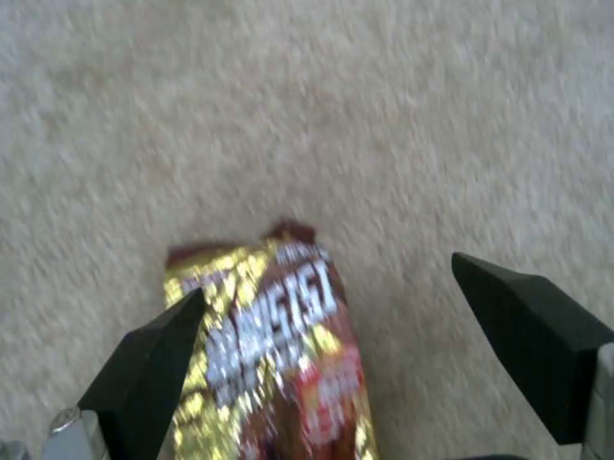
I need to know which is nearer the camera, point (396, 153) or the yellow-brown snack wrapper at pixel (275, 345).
the yellow-brown snack wrapper at pixel (275, 345)
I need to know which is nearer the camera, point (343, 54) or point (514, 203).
point (514, 203)
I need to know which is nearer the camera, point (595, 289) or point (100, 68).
point (595, 289)
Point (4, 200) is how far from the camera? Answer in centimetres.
about 14.0 cm
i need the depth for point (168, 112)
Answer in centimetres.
about 15.8 cm
